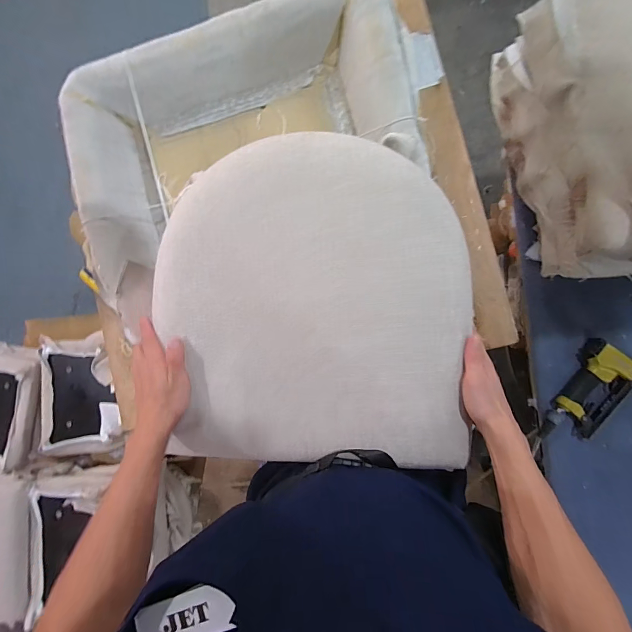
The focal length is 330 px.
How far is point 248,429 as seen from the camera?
0.452 m

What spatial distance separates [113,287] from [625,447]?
112.0 centimetres

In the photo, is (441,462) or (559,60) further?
(559,60)

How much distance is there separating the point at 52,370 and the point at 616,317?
6.083ft

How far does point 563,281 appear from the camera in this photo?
740mm

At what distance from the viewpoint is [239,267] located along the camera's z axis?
1.439 feet

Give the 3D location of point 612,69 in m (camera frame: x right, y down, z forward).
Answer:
(0.412, -0.342, 0.463)

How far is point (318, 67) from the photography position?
1.955 feet

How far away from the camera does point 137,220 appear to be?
23.54 inches

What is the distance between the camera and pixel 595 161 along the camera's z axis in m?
0.530

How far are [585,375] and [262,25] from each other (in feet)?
3.109

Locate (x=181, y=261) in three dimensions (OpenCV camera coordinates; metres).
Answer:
(-0.182, -0.074, 0.451)

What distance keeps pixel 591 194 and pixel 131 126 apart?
2.687ft

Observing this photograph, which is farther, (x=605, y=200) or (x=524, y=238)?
(x=524, y=238)

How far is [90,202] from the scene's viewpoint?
1.828ft

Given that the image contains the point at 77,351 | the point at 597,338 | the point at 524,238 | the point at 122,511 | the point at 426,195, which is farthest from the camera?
the point at 77,351

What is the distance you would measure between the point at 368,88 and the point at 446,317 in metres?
0.396

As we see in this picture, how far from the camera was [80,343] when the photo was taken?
1.340 metres

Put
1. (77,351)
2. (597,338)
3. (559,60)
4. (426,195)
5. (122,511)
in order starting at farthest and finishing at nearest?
(77,351) > (597,338) > (559,60) > (426,195) > (122,511)

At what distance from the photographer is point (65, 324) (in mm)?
1722

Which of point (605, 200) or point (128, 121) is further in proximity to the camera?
point (128, 121)

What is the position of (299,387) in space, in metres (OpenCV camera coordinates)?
(-0.022, 0.095, 0.442)

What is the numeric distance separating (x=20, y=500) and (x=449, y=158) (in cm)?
170.4
